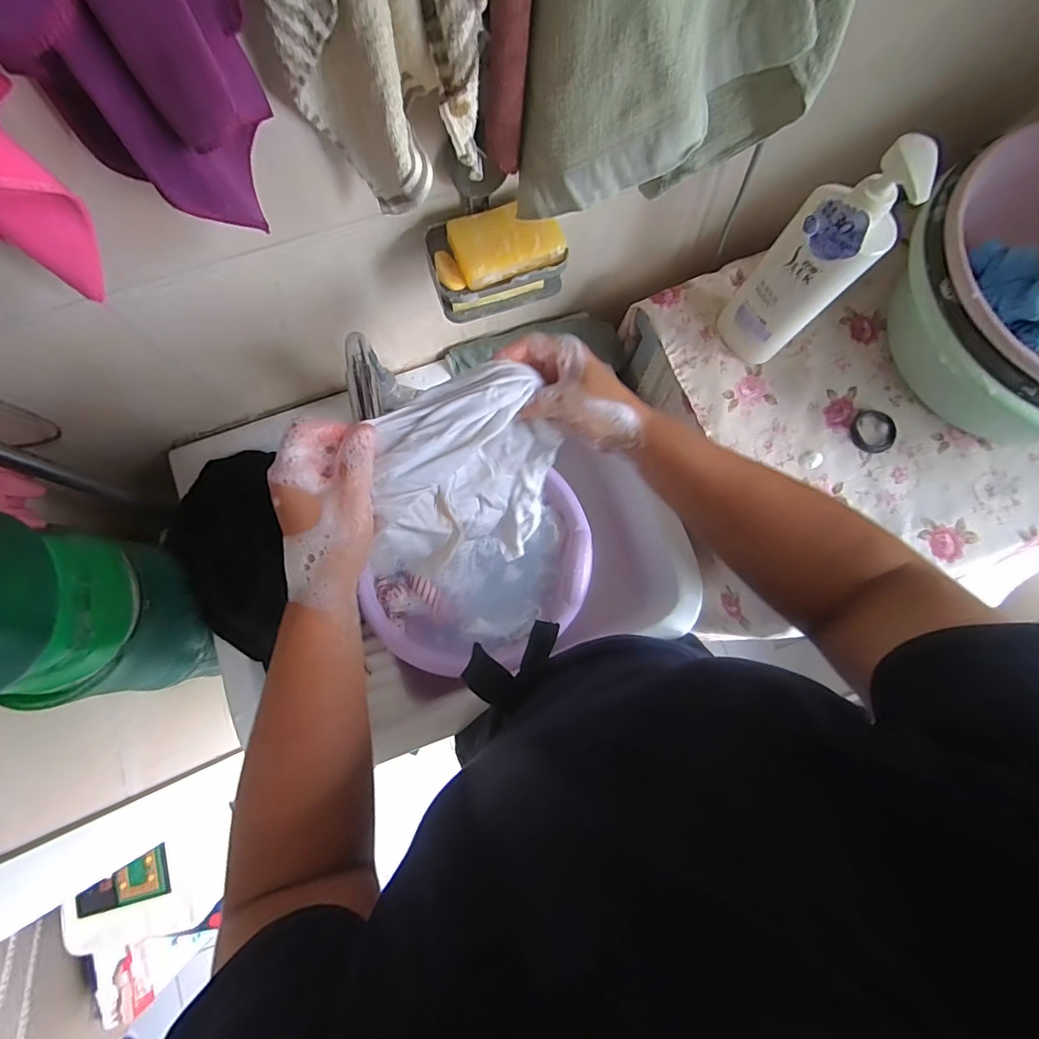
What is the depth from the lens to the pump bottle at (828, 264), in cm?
51.3
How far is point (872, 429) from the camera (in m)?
0.621
